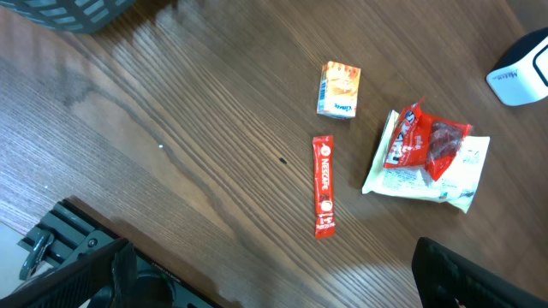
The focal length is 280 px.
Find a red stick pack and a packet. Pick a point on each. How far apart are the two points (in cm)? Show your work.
Red stick pack: at (324, 142), depth ~ 41.3 cm
Packet: at (429, 136), depth ~ 39.5 cm
Difference in the image plane ~ 14.8 cm
Depth difference = 41.3 - 39.5 = 1.8 cm
Distance = sqrt(difference in the image plane**2 + depth difference**2) = sqrt(14.8**2 + 1.8**2) = 14.9 cm
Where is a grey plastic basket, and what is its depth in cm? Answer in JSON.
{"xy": [80, 16], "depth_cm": 27.0}
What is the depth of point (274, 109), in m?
0.399
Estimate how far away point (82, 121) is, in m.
0.331
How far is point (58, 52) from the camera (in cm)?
32.0
